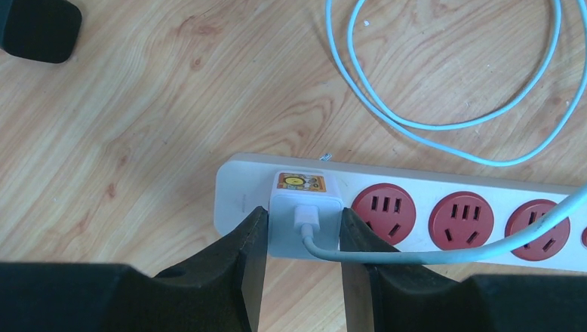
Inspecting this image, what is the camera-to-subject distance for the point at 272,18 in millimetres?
188

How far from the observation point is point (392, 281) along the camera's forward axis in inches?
2.64

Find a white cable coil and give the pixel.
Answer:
(465, 100)

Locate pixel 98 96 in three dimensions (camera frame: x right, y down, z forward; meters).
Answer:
(-0.116, -0.041, 0.198)

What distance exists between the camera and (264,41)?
191 millimetres

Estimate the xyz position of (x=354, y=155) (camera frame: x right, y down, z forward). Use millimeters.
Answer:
(38, -6, 202)

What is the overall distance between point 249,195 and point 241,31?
0.095 meters

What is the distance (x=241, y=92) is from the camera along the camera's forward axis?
196 mm

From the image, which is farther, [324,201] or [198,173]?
[198,173]

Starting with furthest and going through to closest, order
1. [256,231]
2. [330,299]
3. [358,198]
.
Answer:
[330,299] > [358,198] > [256,231]

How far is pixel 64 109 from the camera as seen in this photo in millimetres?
200

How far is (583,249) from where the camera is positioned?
0.587 ft

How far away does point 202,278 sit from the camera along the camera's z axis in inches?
2.73

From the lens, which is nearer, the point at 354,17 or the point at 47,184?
the point at 354,17

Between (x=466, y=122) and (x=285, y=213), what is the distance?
0.132 meters

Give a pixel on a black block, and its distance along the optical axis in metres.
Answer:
[30,21], 0.165 metres

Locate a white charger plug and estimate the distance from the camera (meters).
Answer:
(302, 192), 0.137 meters

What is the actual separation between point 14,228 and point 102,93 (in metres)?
0.107

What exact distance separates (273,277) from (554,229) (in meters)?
0.170

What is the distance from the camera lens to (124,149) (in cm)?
20.4
